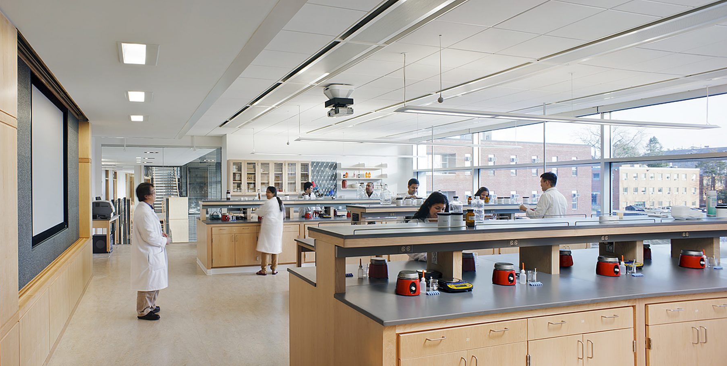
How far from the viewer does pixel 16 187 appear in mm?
3032

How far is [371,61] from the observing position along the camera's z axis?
16.3 feet

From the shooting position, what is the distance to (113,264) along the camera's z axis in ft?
29.0

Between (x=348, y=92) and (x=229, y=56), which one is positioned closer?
(x=229, y=56)

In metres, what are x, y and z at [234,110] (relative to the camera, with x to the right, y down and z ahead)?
(-2.07, -1.16, 7.71)

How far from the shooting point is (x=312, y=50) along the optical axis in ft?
14.4

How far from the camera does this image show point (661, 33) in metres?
3.95

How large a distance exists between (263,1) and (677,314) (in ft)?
10.3

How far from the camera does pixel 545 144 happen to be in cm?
904

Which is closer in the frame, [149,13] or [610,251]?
[149,13]

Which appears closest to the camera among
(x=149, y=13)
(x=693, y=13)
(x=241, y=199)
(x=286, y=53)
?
(x=149, y=13)

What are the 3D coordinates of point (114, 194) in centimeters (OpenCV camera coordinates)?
(-974, 47, 1875)

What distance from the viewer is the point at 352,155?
12602 mm

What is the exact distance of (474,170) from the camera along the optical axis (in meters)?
11.0

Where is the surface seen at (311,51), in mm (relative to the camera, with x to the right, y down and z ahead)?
(-480, -1206, 4395)

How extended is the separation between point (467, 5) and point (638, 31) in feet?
5.42

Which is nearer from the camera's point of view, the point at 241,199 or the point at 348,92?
the point at 348,92

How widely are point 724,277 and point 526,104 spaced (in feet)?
15.4

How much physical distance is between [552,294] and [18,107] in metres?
3.84

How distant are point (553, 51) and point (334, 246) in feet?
10.6

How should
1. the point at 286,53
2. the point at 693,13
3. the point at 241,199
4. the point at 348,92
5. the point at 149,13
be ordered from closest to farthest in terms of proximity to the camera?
the point at 149,13 → the point at 693,13 → the point at 286,53 → the point at 348,92 → the point at 241,199

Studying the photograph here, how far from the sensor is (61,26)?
3.11 meters

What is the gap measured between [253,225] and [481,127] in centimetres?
551
